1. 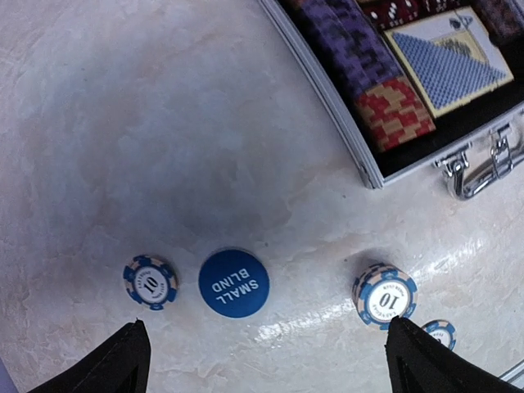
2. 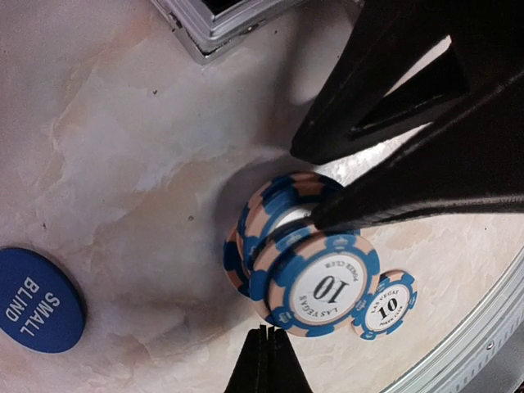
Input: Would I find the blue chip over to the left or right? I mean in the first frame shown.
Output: left
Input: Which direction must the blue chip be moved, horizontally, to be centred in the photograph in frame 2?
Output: left
